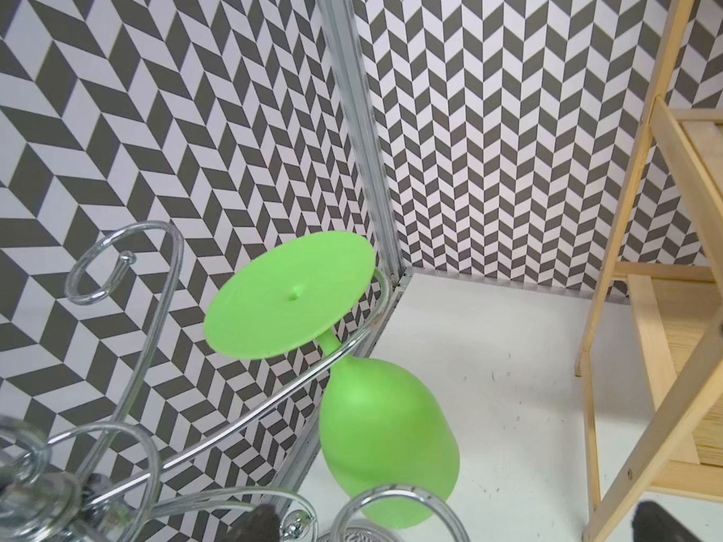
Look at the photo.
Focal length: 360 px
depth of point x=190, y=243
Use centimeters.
Around 38.9 cm.
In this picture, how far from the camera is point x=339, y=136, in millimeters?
Around 566 mm.
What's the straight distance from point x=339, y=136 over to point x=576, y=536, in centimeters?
Around 55.7 cm.
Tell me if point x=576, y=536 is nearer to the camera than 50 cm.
Yes.
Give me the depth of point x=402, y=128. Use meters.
Around 0.542 m.
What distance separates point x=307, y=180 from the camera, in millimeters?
Around 519 mm.
